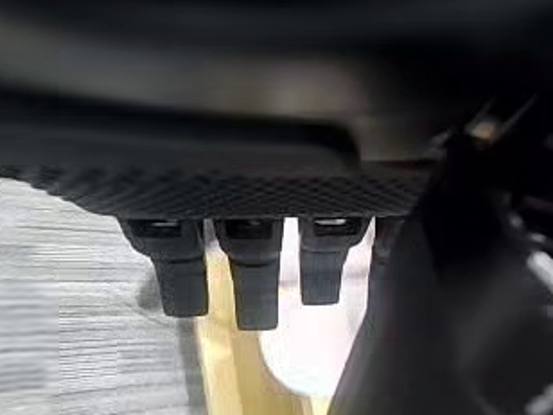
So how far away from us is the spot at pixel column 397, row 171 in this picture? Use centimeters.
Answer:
7.2 cm
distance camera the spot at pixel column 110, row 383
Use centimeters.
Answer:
59.4 cm
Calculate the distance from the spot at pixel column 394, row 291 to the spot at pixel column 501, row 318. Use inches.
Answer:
0.6 in
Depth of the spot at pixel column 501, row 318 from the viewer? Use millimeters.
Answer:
53 mm
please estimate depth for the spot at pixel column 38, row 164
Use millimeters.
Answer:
71 mm
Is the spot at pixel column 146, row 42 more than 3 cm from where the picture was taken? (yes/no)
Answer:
yes
